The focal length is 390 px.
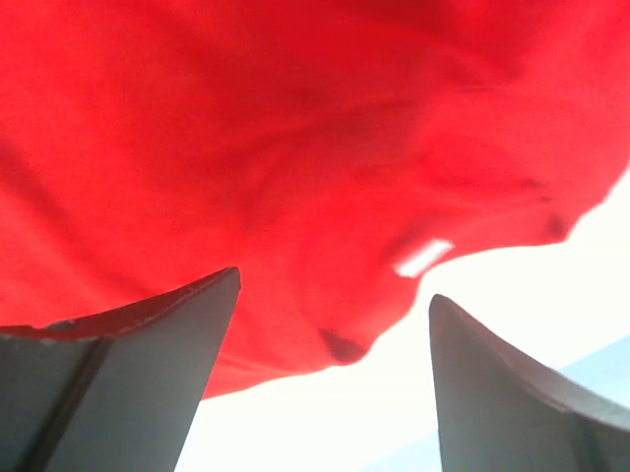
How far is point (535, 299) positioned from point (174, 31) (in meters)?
0.302

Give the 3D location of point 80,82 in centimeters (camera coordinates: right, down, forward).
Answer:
(-9.3, -6.4, 14.2)

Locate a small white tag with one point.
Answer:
[423,258]

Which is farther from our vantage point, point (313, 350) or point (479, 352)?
point (313, 350)

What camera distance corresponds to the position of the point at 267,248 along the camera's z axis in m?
0.206

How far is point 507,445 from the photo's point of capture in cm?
8.0

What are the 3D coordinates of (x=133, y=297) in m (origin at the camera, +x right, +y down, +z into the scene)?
(-0.104, 0.028, 0.208)

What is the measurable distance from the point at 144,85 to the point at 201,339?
10.6 centimetres

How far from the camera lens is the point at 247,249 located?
20.4 centimetres

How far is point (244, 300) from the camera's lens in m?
0.224

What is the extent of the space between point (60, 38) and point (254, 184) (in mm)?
92

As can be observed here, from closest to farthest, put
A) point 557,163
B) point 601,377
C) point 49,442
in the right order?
point 49,442 → point 557,163 → point 601,377

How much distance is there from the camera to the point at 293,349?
0.253 m

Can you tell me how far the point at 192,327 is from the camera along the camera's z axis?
10.4cm

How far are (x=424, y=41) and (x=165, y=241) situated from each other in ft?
0.506

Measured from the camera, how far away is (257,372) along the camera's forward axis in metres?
0.263

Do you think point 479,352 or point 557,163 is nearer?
point 479,352

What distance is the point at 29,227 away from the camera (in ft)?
0.552
